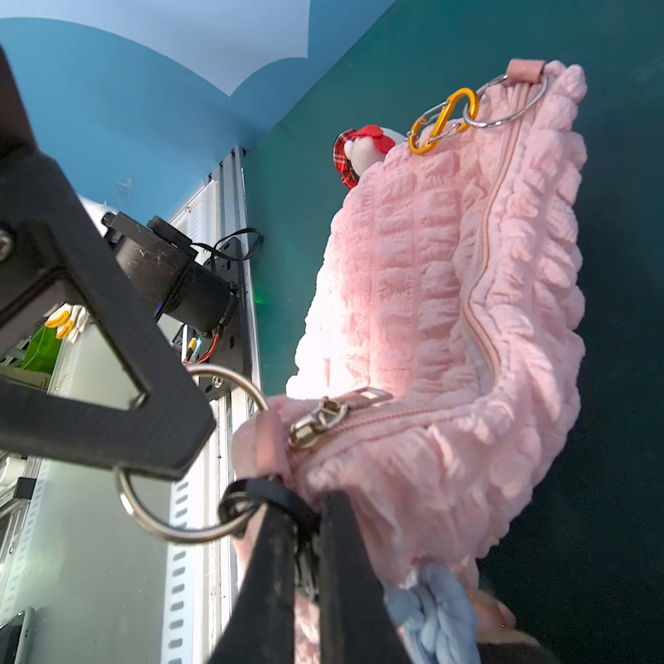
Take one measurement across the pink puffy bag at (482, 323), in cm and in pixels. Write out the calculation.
Actual size ≈ 14.4 cm
Opposite edges: (324, 253), (579, 367)
Size in pixels = √((579 - 324)² + (367 - 253)²) = 279 px
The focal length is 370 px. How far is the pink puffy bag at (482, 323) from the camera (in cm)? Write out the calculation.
Distance = focal length · actual size / size in pixels = 370 · 14.4 / 279 = 19.1 cm
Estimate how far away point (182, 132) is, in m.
0.61
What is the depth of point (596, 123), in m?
0.24
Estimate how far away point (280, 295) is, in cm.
39.4
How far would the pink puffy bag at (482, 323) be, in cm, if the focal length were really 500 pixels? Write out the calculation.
Distance = focal length · actual size / size in pixels = 500 · 14.4 / 279 = 25.8 cm
